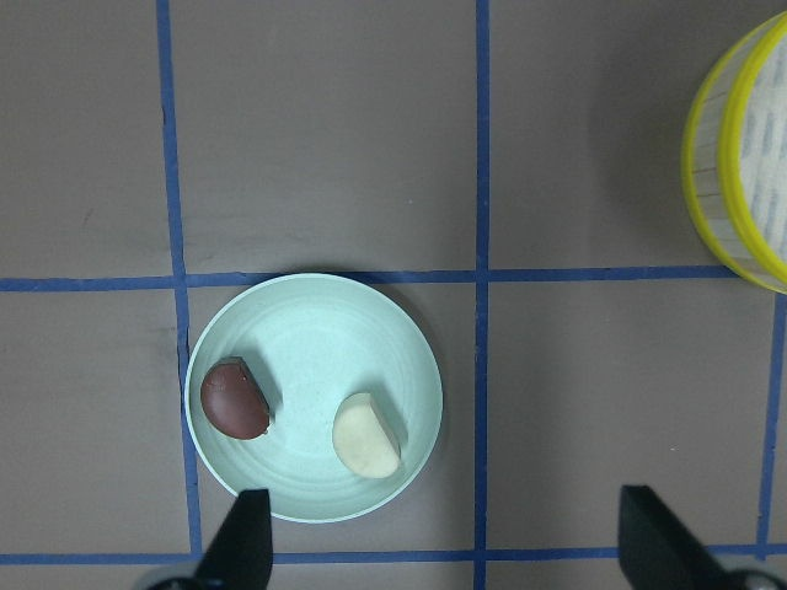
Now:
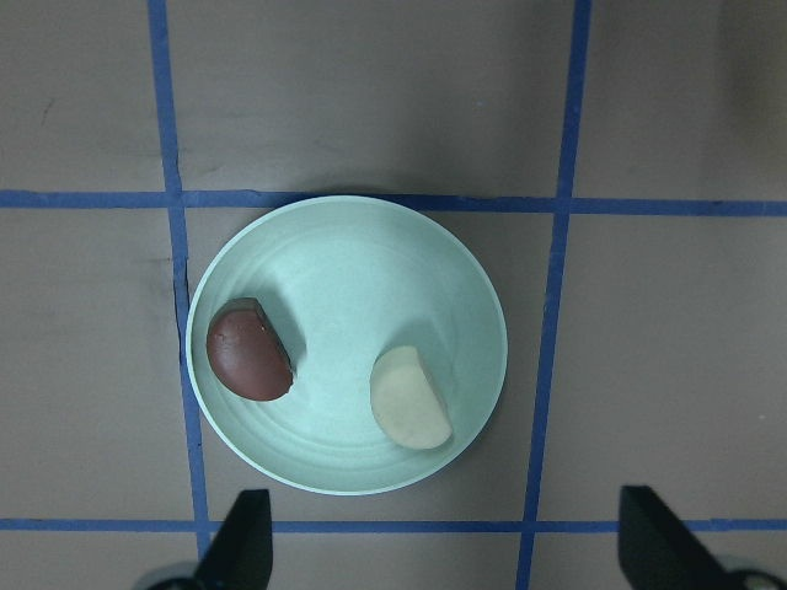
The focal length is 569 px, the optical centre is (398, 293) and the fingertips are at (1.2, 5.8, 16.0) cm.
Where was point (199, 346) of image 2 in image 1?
[195, 395]
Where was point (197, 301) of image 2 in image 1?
[194, 359]
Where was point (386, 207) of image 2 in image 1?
[340, 281]
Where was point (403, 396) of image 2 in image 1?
[357, 431]
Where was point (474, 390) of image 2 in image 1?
[419, 428]
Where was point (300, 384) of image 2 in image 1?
[278, 428]
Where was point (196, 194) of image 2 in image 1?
[196, 277]
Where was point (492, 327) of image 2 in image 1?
[430, 375]
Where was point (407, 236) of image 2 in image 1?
[359, 304]
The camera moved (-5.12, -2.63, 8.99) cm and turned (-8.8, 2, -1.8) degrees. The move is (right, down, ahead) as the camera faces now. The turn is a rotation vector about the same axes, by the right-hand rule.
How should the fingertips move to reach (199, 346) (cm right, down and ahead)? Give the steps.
Same point in image 1: (195, 395)
Lens distortion: small
Corrected for the turn = (195, 395) rotated by (8.8, -2, 1.8) degrees = (174, 301)
Disparity in y = 301 − 346 = -45 px
Pixels from centre = 301 − 293 = 8 px
Depth = (focal length × move down − pixels from centre × move ahead) / disparity = (569 × (-2.63) − 8 × 8.99) / (-45) = (-1496.47 − 71.92) / (-45) = -1568.39 / (-45) = 34.9 cm
Right of the camera = (x − centre x) × depth / focal length = (199 − 398) × 34.9 / 569 = -12.2 cm
Down from the camera = (y − centre y) × depth / focal length = (346 − 293) × 34.9 / 569 = 3.3 cm
From the fingertips = (right, down, depth) − fingertips = (-12.2, 3.3, 34.9) − (1.2, 5.8, 16.0) = (-13.4, -2.5, 18.9) cm
Between the fingers? no
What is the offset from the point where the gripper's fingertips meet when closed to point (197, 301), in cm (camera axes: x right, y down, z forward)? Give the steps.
Same point in image 1: (194, 359)
Lens distortion: small
Corrected for the turn = (194, 359) rotated by (8.8, -2, 1.8) degrees = (172, 265)
Disparity in y = 265 − 301 = -36 px
Pixels from centre = 265 − 293 = -28 px
Depth = (focal length × move down − pixels from centre × move ahead) / disparity = (569 × (-2.63) − (-28) × 8.99) / (-36) = (-1496.47 − (-251.72)) / (-36) = -1244.75 / (-36) = 34.6 cm
Right of the camera = (x − centre x) × depth / focal length = (197 − 398) × 34.6 / 569 = -12.2 cm
Down from the camera = (y − centre y) × depth / focal length = (301 − 293) × 34.6 / 569 = 0.5 cm
From the fingertips = (right, down, depth) − fingertips = (-12.2, 0.5, 34.6) − (1.2, 5.8, 16.0) = (-13.4, -5.3, 18.6) cm
Between the fingers? no
